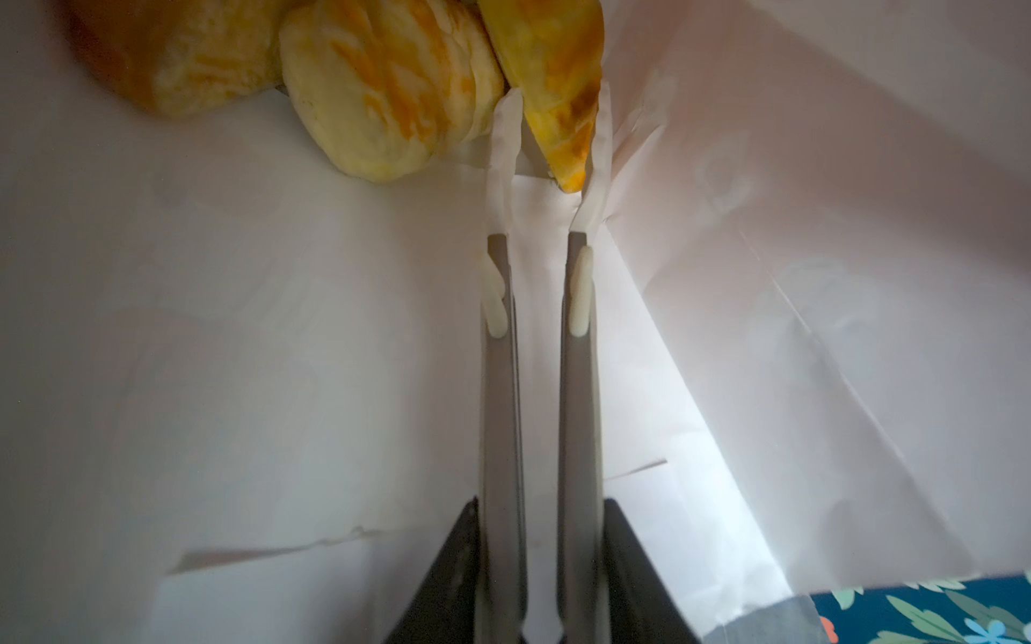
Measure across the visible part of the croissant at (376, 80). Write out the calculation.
Actual size ≈ 8.0 cm
Opposite edges: (296, 111), (487, 39)
Size in pixels = sqrt((487 - 296)^2 + (111 - 39)^2) = 204 px
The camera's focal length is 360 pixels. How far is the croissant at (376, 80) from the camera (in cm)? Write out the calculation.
Distance from the camera = focal length * actual size / size in pixels = 360 * 8.0 / 204 = 14.1 cm
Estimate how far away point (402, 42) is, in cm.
13.3
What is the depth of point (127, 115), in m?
0.119
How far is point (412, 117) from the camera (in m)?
0.144
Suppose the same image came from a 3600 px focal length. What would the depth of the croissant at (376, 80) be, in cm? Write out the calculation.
Distance from the camera = focal length * actual size / size in pixels = 3600 * 8.0 / 204 = 141.2 cm
